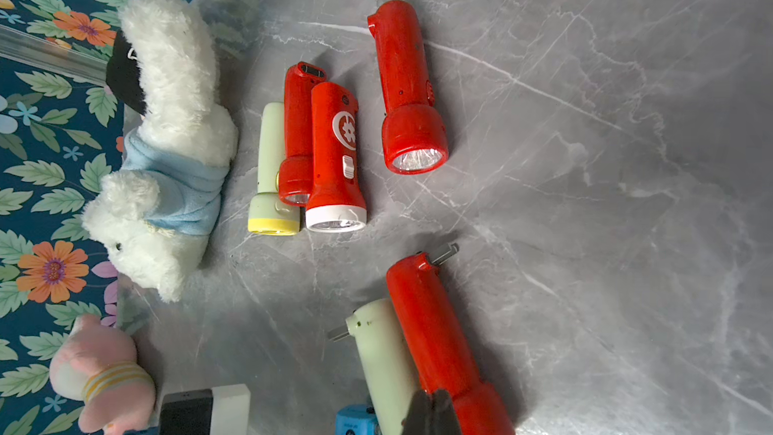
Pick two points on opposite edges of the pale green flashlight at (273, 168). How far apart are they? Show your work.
Actual size: about 12.3 cm
Endpoints: (273, 102), (273, 235)
Apparent size = 235 - 102 = 133 px
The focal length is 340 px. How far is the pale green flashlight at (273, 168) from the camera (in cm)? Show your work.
Depth = focal length * actual size / apparent size = 340 * 12.3 / 133 = 31.4 cm
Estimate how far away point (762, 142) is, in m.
0.158
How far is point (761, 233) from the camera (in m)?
0.156
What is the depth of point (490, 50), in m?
0.241
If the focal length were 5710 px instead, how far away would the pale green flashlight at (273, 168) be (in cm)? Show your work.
Depth = focal length * actual size / apparent size = 5710 * 12.3 / 133 = 528.1 cm
